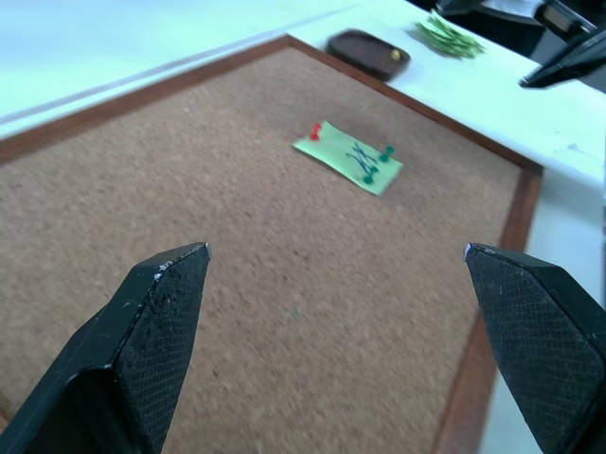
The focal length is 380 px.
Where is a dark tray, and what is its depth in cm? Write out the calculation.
Pixel: (369, 55)
Opposite edges: (333, 36), (403, 70)
Apparent size = √((403 - 333)² + (70 - 36)²) = 78 px
Real size ≈ 8.8 cm
Depth = focal length × real size / apparent size = 380 × 8.8 / 78 = 42.9 cm
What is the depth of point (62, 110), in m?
0.247
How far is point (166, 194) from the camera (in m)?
0.213
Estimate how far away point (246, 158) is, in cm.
25.1
